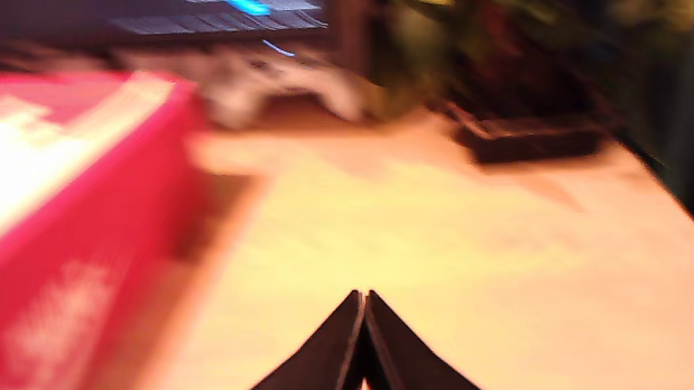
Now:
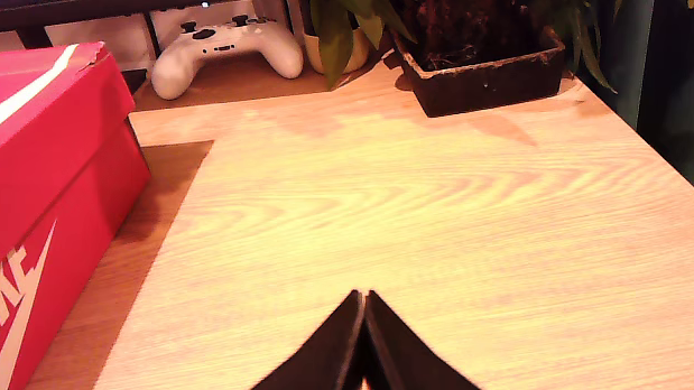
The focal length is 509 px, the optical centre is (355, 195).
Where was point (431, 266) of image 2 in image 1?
[471, 316]
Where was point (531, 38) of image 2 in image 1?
[584, 106]
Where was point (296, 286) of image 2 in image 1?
hidden
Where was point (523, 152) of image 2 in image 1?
[569, 216]
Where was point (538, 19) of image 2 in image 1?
[593, 90]
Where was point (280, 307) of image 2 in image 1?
hidden
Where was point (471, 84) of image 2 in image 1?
[523, 146]
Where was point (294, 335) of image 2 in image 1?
hidden
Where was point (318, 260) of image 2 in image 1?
hidden
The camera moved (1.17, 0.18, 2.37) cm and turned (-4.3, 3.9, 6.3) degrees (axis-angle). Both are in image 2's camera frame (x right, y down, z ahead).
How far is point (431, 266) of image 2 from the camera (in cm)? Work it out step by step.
Same point in image 1: (471, 316)
Lens distortion: small
Without the rotation = (471, 316) rotated by (4.3, -3.9, -6.3) degrees = (444, 264)
Parallax in x = 444 - 431 = 13 px
Pixels from centre = 444 - 355 = 89 px
Depth = (focal length * move right - pixels from centre * move ahead) / parallax = (509 * 1.17 - 89 * 2.37) / 13 = (595.53 - 210.93) / 13 = 384.6 / 13 = 29.6 cm
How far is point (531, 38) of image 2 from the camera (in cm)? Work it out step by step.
Same point in image 1: (584, 106)
Lens distortion: small
Without the rotation = (584, 106) rotated by (4.3, -3.9, -6.3) degrees = (534, 46)
Parallax in y = 46 - 38 = 8 px, too small to triangulate
Depth by eye ≈ 47.3 cm
